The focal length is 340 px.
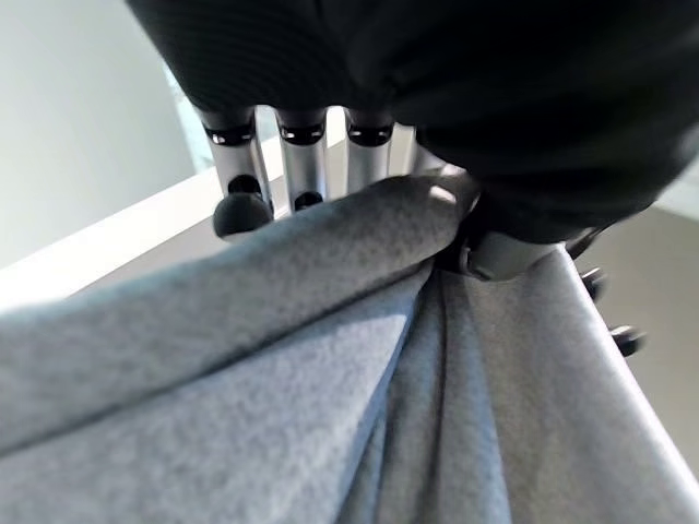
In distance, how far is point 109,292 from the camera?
58 millimetres

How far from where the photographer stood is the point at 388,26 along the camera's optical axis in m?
0.051

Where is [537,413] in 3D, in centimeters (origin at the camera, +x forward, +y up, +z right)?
(8.2, -3.1, 4.3)

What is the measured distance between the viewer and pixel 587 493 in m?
0.072

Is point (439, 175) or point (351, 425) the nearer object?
point (351, 425)

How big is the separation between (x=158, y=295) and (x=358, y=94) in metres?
0.058

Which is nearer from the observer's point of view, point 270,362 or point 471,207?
point 270,362

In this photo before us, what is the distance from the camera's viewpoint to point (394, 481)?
0.227ft

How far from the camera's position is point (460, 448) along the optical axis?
0.235ft

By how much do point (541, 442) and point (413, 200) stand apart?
2.55 inches

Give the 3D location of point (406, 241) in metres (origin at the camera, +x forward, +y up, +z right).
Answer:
(0.081, 0.009, 0.012)

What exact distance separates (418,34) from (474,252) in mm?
59

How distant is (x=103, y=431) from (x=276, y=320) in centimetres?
3.1

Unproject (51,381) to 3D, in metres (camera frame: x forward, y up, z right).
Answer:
(0.050, -0.015, -0.045)

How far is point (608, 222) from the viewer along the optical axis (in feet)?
0.236

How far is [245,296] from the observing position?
65 mm

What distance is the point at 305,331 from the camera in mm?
70

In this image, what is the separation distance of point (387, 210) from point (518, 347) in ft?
0.166

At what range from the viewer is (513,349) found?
9.1cm
